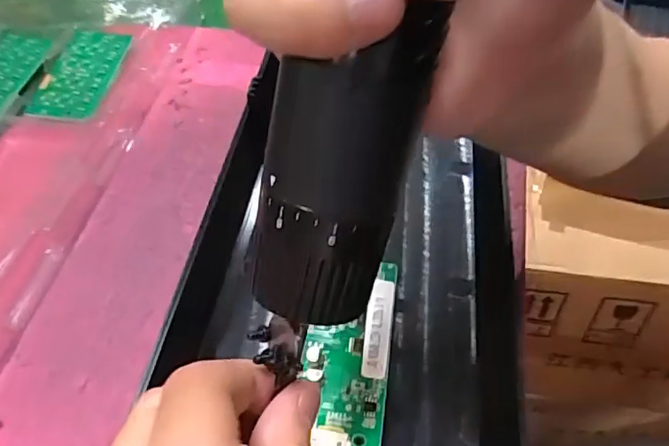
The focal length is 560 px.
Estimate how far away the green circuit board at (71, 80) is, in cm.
40.6
